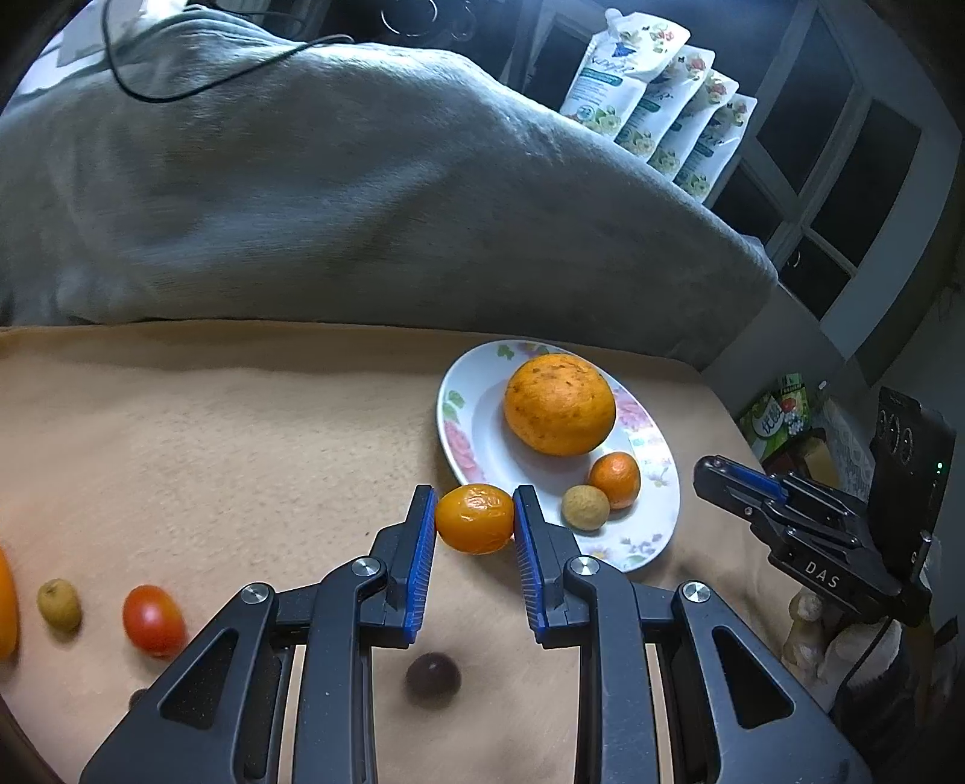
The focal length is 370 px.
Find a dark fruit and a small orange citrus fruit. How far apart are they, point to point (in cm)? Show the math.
Dark fruit: at (433, 679), depth ≈ 11.9 cm
Small orange citrus fruit: at (475, 519), depth ≈ 10.7 cm
Gap across the image ≈ 8.0 cm
Depth gap = 11.9 - 10.7 = 1.2 cm
Straight-line distance = √(gap across the image² + depth gap²) = √(8.0² + 1.2²) = 8.1 cm
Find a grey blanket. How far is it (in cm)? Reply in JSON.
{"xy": [362, 199], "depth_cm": 16.8}
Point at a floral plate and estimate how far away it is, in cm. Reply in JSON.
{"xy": [477, 447], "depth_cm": 21.5}
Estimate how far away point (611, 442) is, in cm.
26.5
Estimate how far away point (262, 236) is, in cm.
15.9
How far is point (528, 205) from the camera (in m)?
0.20
